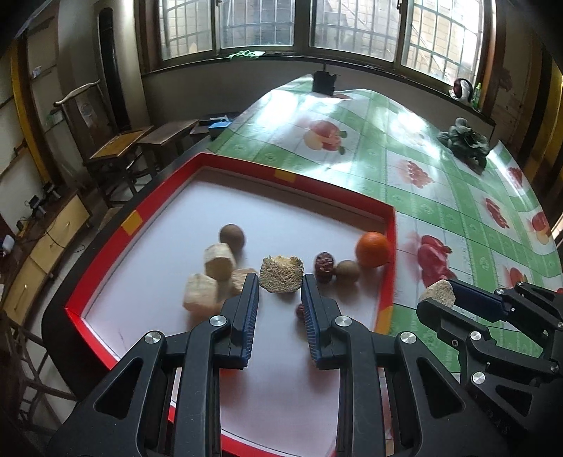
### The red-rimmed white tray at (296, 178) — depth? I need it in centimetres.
Looks like 24.9 cm.

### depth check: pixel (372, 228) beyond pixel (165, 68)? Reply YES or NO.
NO

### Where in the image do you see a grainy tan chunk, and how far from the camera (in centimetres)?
(282, 274), 11.8 cm

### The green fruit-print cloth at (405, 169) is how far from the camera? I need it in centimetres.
Its depth is about 33.5 cm.

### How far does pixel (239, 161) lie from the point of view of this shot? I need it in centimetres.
That's 26.4 cm.

